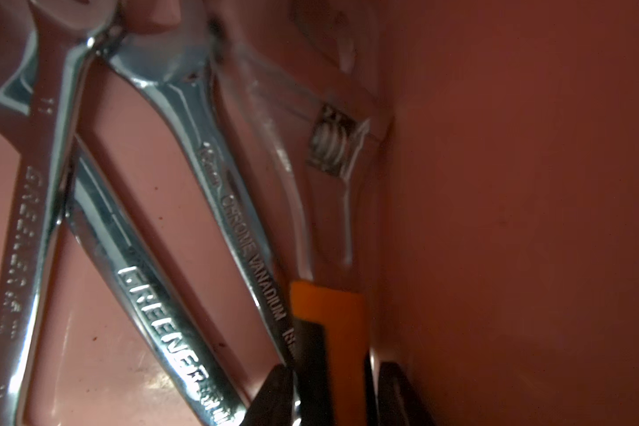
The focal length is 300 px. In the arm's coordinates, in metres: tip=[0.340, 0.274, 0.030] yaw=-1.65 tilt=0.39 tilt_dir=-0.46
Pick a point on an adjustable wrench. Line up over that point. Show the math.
Adjustable wrench: pixel (328, 320)
Where the gripper would land: (333, 383)
Error right in the image ≈ -0.004 m
Error up in the image ≈ 0.027 m
Image right, in the arm's axes = (cos(yaw), sin(yaw)) = (cos(-1.65), sin(-1.65)) = (-0.079, -0.997)
Image up, in the arm's axes = (-sin(yaw), cos(yaw)) = (0.997, -0.079)
Move = error right × image right + error up × image up = -0.004 × (-0.079, -0.997) + 0.027 × (0.997, -0.079) = (0.027, 0.002) m
Goal = tip + move = (0.340, 0.274) + (0.027, 0.002) = (0.367, 0.276) m
Distance to move = √(0.027² + 0.002²) = 0.027 m
Lined up before the move (within 0.02 m)? 0.027 ≥ 0.02, so no
